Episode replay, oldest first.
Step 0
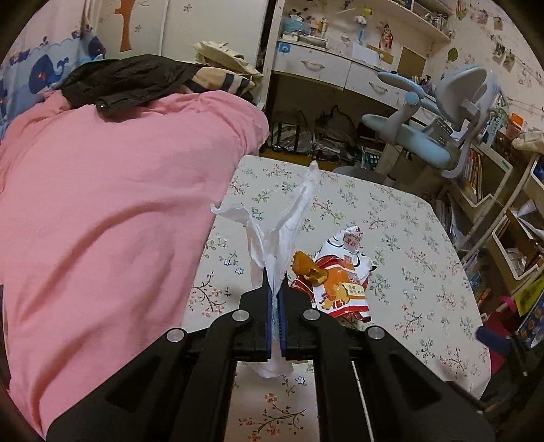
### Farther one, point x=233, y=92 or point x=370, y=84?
point x=370, y=84

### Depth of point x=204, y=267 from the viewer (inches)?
about 9.0 in

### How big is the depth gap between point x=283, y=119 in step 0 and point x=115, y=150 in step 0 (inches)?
about 46.2 in

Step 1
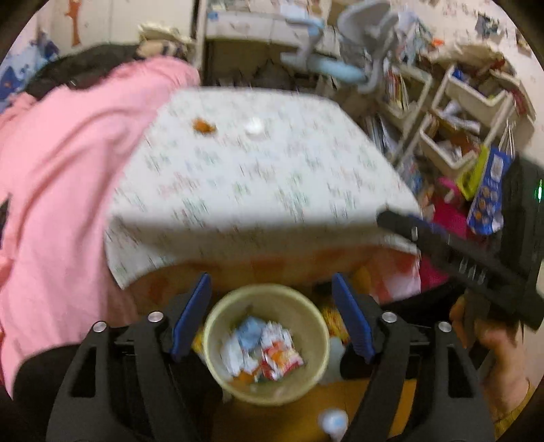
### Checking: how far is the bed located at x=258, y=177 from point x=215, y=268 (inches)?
about 7.9 in

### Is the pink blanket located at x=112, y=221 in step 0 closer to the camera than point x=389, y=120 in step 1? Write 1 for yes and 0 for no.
1

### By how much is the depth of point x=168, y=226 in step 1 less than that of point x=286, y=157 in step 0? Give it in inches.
46.6 in

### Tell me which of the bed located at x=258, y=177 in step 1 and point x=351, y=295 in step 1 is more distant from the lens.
the bed located at x=258, y=177 in step 1

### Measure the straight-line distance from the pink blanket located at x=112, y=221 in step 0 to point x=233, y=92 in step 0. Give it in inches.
about 25.3 in

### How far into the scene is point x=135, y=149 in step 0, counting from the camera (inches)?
about 11.1 in

